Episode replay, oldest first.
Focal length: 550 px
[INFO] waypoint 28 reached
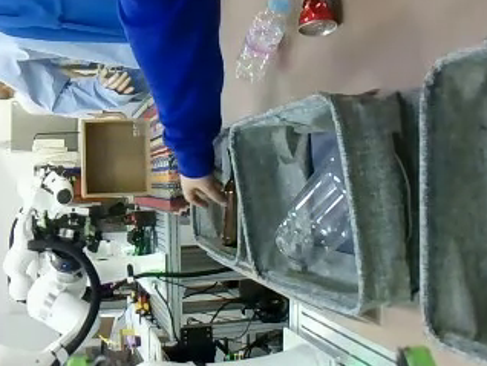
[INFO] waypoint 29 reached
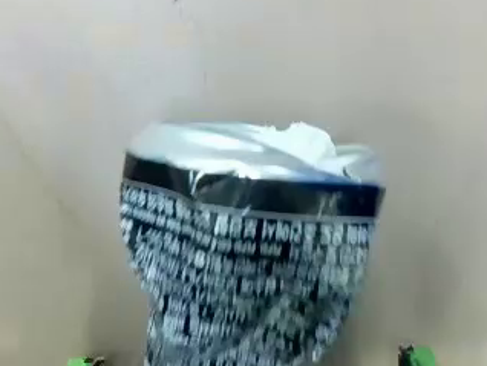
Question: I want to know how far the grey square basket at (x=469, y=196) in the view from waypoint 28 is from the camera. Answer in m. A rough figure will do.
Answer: 0.43 m

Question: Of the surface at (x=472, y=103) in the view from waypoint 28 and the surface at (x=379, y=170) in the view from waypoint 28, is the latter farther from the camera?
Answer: Yep

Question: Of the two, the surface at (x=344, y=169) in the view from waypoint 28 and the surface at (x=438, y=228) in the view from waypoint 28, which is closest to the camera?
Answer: The surface at (x=438, y=228) in the view from waypoint 28

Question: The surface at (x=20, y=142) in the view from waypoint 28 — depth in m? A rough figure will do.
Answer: 5.27 m

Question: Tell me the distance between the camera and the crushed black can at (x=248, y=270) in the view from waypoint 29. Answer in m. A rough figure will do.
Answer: 0.10 m

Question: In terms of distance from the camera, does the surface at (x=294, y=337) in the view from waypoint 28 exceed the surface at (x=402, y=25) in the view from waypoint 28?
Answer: Yep

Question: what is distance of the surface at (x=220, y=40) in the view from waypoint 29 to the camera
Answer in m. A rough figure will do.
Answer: 0.14 m

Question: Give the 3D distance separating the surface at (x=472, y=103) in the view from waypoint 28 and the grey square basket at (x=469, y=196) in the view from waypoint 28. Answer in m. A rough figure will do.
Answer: 0.08 m

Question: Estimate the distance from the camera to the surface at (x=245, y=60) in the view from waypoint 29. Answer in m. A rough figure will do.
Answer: 0.14 m

